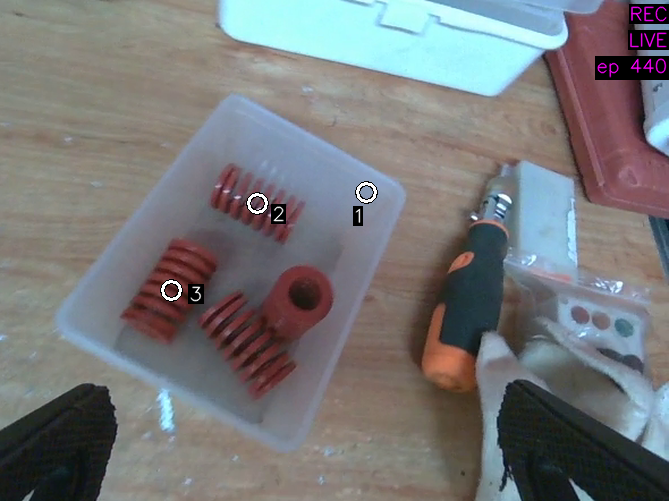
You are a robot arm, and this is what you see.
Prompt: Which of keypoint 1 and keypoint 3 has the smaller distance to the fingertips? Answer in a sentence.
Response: Comparing distances from the fingertips to keypoint 1 and to keypoint 3, the shorter one belongs to keypoint 3.

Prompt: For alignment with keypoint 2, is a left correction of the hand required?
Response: Yes

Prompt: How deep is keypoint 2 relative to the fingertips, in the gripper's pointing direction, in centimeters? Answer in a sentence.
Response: Ignoring sideways offset, keypoint 2 is ahead of the fingertips along the approach axis by 17.3 cm.

